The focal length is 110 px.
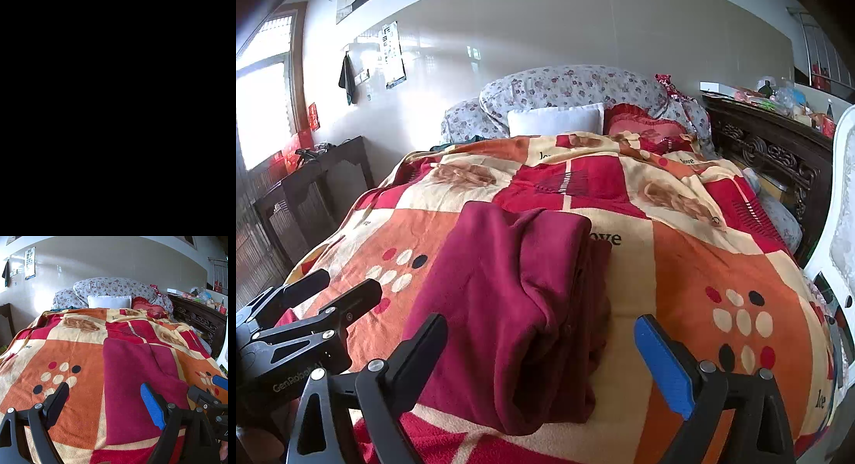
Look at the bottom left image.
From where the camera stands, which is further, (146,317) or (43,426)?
(146,317)

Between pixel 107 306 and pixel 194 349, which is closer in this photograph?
pixel 194 349

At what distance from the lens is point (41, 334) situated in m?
0.397

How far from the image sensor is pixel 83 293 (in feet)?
3.028

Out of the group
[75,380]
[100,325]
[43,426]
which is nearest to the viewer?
[43,426]

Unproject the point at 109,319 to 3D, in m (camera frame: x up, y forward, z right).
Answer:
(0.185, 0.634, -0.022)

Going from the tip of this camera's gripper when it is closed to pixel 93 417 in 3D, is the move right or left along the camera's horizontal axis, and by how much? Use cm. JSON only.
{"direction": "left", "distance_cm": 2.9}

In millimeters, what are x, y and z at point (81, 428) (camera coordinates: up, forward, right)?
(-155, 163, -60)

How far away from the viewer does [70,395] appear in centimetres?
22.5

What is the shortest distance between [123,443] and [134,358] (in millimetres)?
185

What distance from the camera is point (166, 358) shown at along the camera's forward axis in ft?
0.785

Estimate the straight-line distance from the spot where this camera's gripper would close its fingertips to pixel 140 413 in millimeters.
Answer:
92

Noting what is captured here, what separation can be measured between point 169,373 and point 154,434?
0.431 ft

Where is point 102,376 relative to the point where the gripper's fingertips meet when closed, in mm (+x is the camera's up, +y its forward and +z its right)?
(-33, 160, -20)

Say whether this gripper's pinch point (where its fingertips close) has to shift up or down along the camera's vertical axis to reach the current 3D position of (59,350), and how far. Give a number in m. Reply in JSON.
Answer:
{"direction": "up", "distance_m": 0.040}

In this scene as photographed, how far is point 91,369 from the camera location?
0.305 m

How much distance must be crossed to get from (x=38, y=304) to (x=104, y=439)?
5.329 ft

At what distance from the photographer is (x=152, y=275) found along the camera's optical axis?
1162 millimetres

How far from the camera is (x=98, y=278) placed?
0.925m

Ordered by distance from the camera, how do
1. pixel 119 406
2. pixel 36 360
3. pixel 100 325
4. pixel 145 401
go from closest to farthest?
pixel 145 401, pixel 119 406, pixel 36 360, pixel 100 325

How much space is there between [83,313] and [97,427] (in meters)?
0.600

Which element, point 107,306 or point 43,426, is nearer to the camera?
point 43,426

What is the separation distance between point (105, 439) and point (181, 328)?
0.782 meters

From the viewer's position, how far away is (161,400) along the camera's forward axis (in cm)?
7.9

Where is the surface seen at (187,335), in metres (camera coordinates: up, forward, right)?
(0.097, 0.597, 0.494)

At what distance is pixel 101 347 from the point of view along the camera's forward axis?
0.376 m

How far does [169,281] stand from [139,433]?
1.773 m
